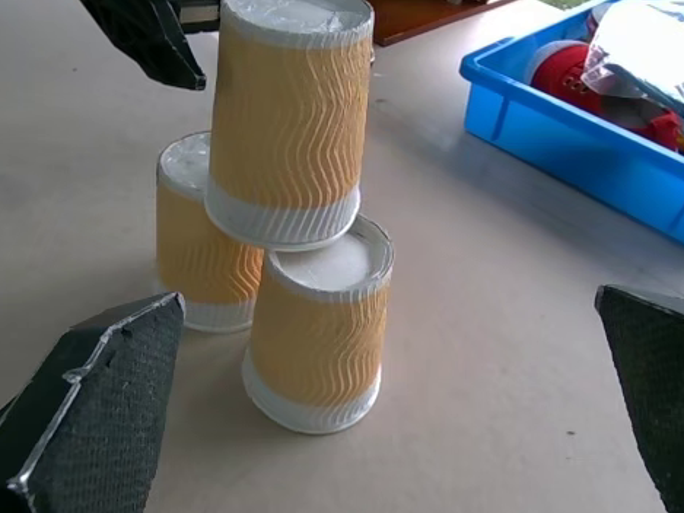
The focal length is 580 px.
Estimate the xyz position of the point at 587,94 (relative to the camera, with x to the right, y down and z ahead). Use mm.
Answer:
(186, -124, 433)

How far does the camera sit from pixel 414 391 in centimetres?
28.8

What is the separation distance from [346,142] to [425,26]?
44.2cm

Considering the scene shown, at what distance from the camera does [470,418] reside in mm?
280

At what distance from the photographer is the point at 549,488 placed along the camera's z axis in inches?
10.16

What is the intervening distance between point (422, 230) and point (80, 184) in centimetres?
22.8

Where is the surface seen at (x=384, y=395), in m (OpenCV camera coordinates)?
(0.021, 0.069, 0.285)

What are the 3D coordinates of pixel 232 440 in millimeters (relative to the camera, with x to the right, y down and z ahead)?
(-49, 83, 261)

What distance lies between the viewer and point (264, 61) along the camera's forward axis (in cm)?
19.2

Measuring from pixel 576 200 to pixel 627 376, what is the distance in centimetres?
36.0

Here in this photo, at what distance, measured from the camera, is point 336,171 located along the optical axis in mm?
221

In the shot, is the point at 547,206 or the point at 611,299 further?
the point at 547,206

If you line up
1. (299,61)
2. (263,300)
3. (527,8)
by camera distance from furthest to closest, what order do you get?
1. (527,8)
2. (263,300)
3. (299,61)

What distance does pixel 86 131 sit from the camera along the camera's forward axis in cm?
41.8

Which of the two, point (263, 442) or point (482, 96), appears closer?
point (263, 442)

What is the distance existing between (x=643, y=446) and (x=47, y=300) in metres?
0.30

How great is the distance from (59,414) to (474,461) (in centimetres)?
23.5

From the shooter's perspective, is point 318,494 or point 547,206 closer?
point 318,494

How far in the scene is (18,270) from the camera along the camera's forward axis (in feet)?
1.05

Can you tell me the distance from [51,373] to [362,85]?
0.17 meters

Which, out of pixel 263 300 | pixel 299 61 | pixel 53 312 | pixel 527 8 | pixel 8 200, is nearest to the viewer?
pixel 299 61

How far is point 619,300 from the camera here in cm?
9.6

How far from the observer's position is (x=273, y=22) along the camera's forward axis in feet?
0.62
